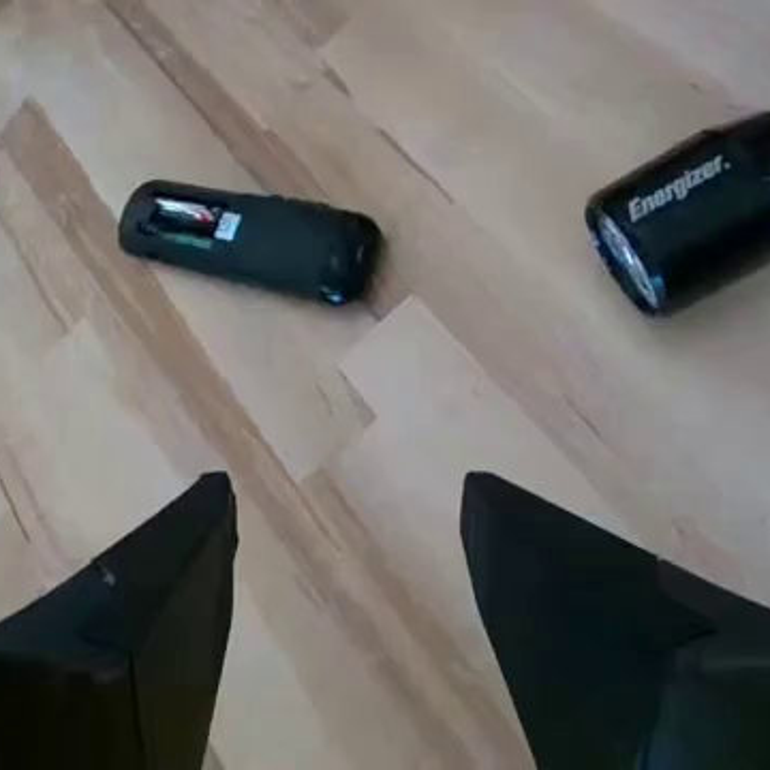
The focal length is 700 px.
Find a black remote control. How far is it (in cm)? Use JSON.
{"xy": [291, 247], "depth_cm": 29.4}
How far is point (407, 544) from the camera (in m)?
0.263
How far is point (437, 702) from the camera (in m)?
0.245
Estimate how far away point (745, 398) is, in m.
0.227
